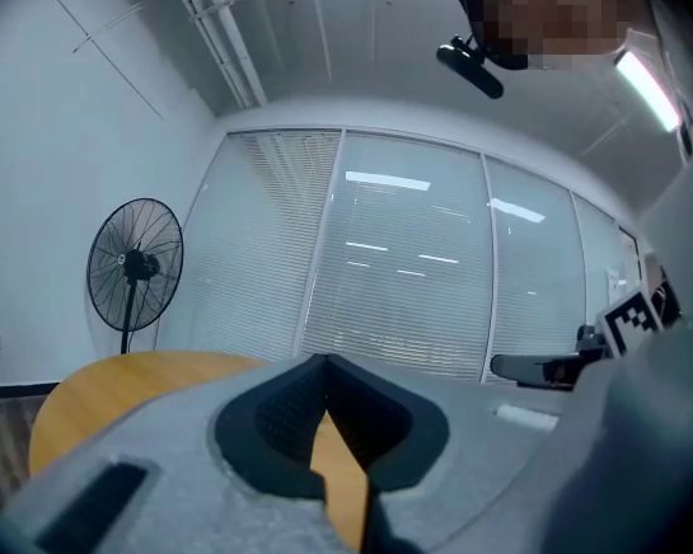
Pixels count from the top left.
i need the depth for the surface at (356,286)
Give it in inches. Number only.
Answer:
43.1
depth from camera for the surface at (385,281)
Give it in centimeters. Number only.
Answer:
109.8
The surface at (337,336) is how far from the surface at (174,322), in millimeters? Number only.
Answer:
1161
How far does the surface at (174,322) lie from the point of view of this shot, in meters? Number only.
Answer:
1.048
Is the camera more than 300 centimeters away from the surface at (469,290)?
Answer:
No
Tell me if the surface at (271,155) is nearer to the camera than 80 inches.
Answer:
Yes
